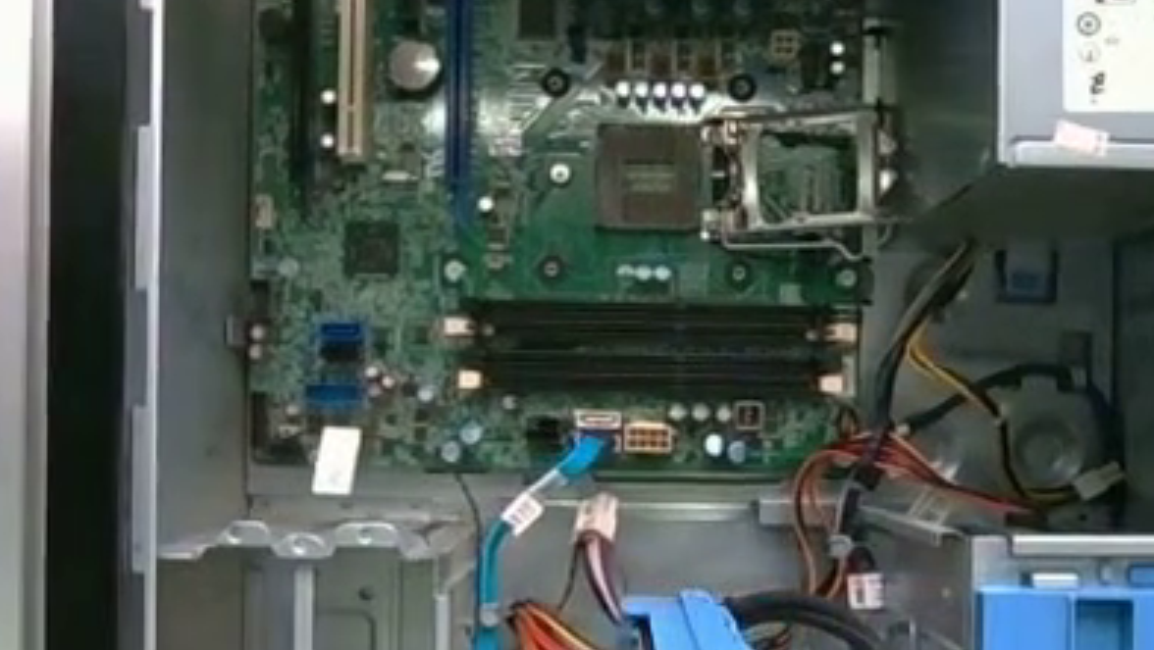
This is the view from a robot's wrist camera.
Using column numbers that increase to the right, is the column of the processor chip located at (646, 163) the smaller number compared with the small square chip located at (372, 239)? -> No
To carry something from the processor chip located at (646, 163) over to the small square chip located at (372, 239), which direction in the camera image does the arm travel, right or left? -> Left
